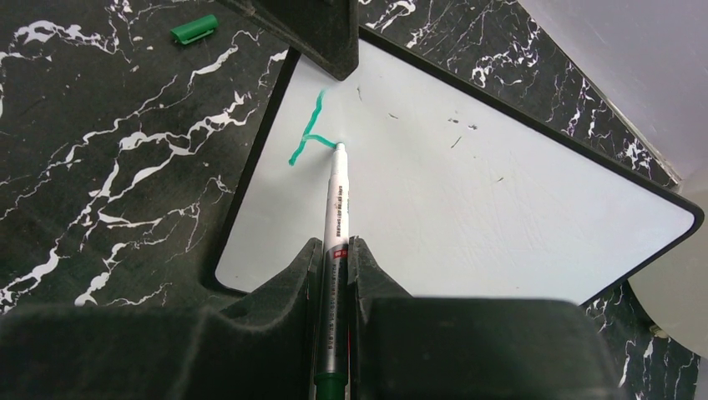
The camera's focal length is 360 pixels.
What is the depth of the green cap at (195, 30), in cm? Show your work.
Actual span: about 4.1 cm
Edges: (175, 38), (217, 22)
Apparent span = sqrt((217 - 175)^2 + (38 - 22)^2) = 45 px
Depth = focal length * actual span / apparent span = 360 * 4.1 / 45 = 32.8 cm
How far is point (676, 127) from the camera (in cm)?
58.0
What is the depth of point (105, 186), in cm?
27.4
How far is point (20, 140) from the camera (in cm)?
25.9
